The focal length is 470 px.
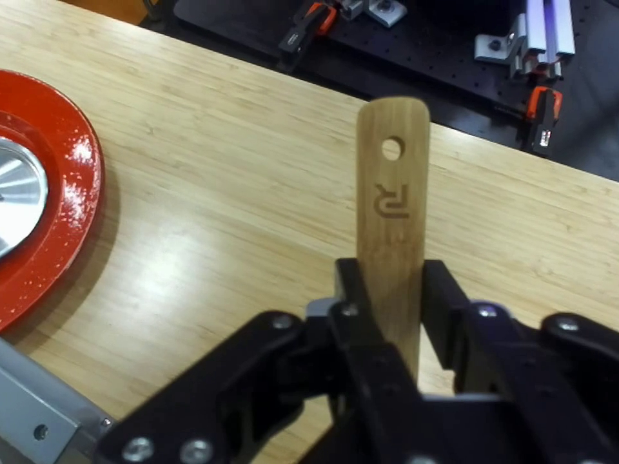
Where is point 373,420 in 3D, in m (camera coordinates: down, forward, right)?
(0.032, 0.079, 0.011)

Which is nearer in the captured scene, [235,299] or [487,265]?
[235,299]

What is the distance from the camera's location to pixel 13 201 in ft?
1.144

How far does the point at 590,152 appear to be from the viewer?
0.489m

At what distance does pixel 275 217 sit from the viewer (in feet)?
1.180

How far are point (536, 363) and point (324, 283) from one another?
0.793ft

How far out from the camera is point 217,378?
0.098m

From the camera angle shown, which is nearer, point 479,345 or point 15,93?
point 479,345

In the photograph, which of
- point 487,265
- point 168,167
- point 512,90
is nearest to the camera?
point 487,265

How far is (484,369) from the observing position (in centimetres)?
10.6

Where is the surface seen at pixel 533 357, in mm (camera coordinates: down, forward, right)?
(26, 99, 47)

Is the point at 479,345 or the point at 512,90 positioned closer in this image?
the point at 479,345

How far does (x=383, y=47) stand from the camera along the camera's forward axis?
1.715ft

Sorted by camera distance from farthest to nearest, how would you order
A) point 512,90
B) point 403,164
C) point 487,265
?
point 512,90 > point 487,265 > point 403,164

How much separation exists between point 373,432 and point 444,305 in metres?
0.071

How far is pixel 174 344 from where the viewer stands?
1.019 feet

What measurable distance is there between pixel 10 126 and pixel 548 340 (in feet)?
1.352

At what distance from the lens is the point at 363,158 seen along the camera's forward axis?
154mm

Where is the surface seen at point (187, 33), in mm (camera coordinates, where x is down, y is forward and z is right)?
(-231, 552, -142)

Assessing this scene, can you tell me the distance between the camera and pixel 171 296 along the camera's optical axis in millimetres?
326

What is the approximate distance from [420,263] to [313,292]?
0.179m

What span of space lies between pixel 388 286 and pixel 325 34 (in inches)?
17.24

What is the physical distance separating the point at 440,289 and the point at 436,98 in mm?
409
